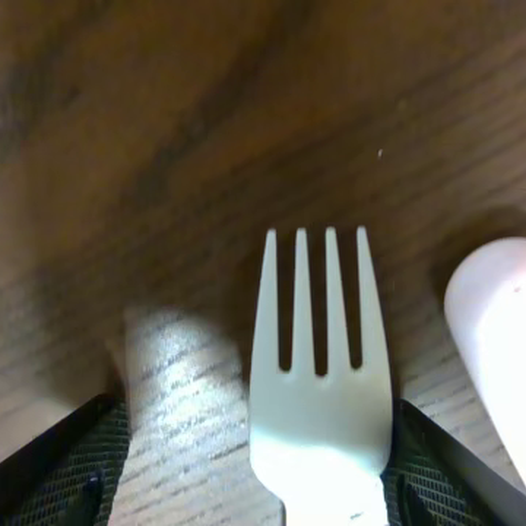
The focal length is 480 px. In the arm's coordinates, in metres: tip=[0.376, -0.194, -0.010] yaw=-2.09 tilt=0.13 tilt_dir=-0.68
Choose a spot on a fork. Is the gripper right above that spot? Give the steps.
Fork: at (320, 417)
Where the gripper would land: (248, 434)
Gap right in the image ≈ 0.012 m
Gap up in the image ≈ 0.011 m
Image right, in the arm's axes = (cos(yaw), sin(yaw)) = (cos(-2.09), sin(-2.09)) = (-0.496, -0.868)
Image up, in the arm's axes = (-sin(yaw), cos(yaw)) = (0.868, -0.496)
Move = gap right · image right + gap up · image up = 0.012 · (-0.496, -0.868) + 0.011 · (0.868, -0.496) = (0.004, -0.016) m
New position = tip + move = (0.376, -0.194) + (0.004, -0.016) = (0.380, -0.210) m
Distance to move = √(0.004² + (-0.016)²) = 0.016 m
Lined up (within 0.02 m)? 0.016 < 0.02, so yes
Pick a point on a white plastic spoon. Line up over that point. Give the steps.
White plastic spoon: at (515, 313)
Where the gripper would land: (248, 434)
Gap right in the image ≈ 0.044 m
Gap up in the image ≈ 0.030 m
Image right, in the arm's axes = (cos(yaw), sin(yaw)) = (cos(-2.09), sin(-2.09)) = (-0.496, -0.868)
Image up, in the arm's axes = (-sin(yaw), cos(yaw)) = (0.868, -0.496)
Move = gap right · image right + gap up · image up = 0.044 · (-0.496, -0.868) + 0.030 · (0.868, -0.496) = (0.004, -0.053) m
New position = tip + move = (0.376, -0.194) + (0.004, -0.053) = (0.380, -0.247) m
Distance to move = √(0.004² + (-0.053)²) = 0.053 m
Lined up to begin with (within 0.02 m)? 0.053 ≥ 0.02, so no
